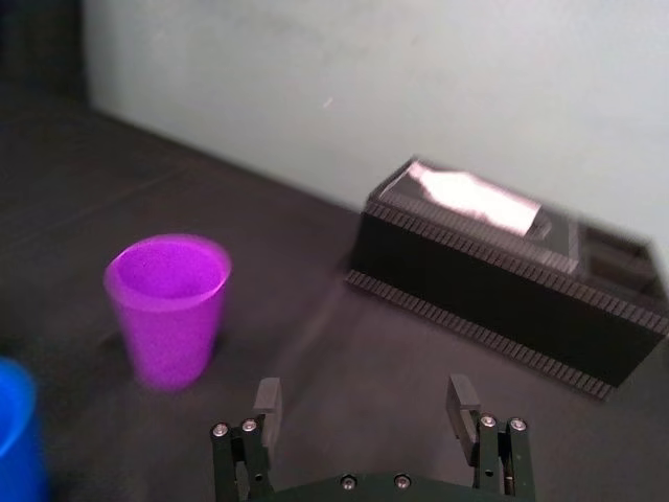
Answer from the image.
- I want to know how far the purple cup near 167,310 is from the camera. Tell me briefly.
- Roughly 8.4 inches.
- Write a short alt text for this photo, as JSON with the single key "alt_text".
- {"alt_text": "Two cups and a dark tissue box on a dark surface, seen from above an open robot gripper"}
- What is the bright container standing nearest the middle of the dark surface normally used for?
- Holding drinks
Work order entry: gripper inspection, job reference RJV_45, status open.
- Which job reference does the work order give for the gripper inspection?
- The job reference for the gripper inspection is RJV_45.
- If you measured from the camera, would pixel 491,52 or pixel 146,264 be closer? Tell me briefly.
- Going with pixel 146,264.
- Could you figure out which of pixel 647,42 and pixel 394,460 is farther away? Answer in a sentence.
- Pixel 647,42 sits farther back.
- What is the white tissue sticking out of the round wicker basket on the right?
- The holder is a dark rectangular box, not a round basket.
